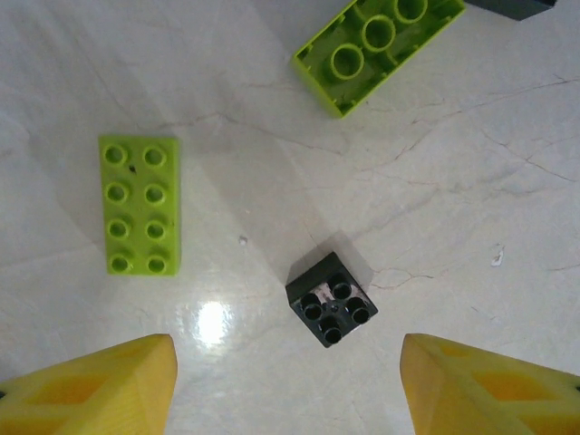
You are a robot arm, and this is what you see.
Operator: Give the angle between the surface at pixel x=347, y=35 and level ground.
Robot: 8°
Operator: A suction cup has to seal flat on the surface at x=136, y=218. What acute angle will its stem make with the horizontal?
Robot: 86°
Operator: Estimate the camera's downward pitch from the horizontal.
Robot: 75°
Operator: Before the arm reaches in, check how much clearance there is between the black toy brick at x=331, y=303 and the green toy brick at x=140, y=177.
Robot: 2 in
